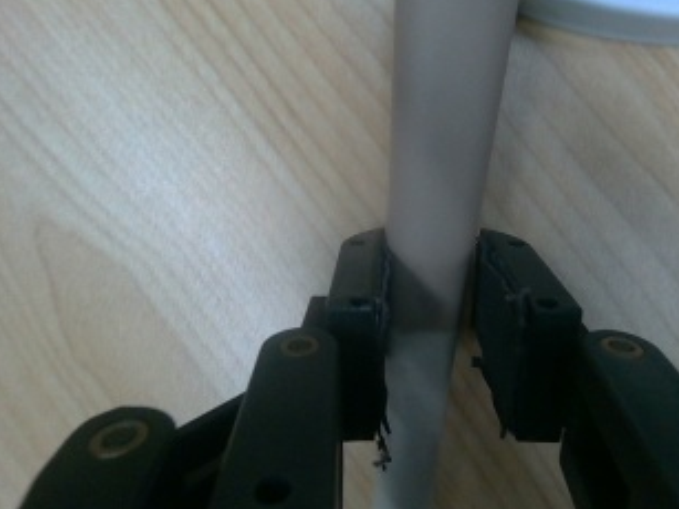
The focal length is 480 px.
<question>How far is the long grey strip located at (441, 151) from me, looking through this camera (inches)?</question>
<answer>2.9 inches</answer>
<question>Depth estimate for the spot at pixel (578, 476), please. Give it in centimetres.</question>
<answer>6.6 centimetres</answer>
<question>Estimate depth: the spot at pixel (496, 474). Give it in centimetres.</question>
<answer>11.1 centimetres</answer>
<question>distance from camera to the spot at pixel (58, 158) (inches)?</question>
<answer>4.6 inches</answer>
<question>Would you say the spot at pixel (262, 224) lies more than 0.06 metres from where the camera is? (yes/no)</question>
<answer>yes</answer>
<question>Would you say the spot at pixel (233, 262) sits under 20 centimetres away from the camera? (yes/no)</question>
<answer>yes</answer>
